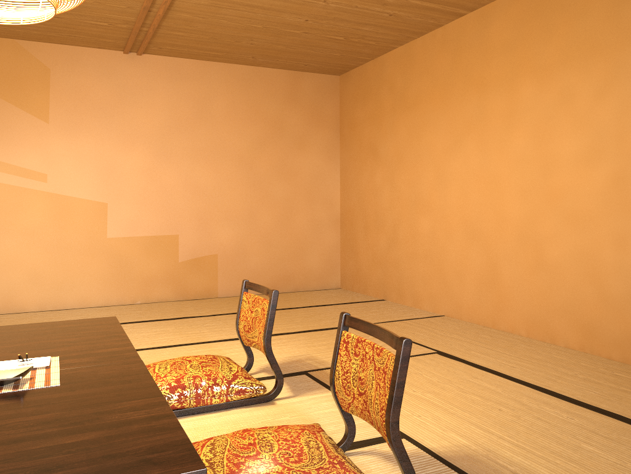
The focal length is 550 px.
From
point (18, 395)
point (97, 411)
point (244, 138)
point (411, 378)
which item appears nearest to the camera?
point (97, 411)

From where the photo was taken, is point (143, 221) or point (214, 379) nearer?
point (214, 379)

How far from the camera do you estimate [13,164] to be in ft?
16.4

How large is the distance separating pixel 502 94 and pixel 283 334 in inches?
96.2

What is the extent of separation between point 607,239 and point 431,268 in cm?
177

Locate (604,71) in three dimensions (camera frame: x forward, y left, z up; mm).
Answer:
(3342, -1766, 1075)

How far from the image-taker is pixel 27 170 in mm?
5065

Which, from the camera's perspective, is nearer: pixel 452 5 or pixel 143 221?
pixel 452 5

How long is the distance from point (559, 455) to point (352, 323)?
0.93 meters

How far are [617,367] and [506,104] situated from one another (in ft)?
6.55

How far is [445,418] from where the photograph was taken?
2.44 metres

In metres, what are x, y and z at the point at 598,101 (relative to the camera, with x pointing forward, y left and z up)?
(3.39, -1.75, 0.91)

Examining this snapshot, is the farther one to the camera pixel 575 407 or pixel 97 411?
pixel 575 407

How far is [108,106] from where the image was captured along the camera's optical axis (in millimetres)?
5332

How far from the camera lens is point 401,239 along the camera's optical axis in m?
5.37

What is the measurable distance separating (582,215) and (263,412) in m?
2.40

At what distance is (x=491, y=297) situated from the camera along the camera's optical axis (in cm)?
428

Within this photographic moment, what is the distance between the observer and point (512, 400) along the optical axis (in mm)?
2650

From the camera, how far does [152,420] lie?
1.49 meters

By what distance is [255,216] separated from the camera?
19.8 ft

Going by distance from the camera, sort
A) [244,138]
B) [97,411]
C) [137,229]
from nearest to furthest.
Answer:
[97,411] < [137,229] < [244,138]

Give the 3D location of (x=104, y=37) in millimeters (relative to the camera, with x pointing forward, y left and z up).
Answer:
(4924, 1902, 1895)

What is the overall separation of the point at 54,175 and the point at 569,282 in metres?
4.52
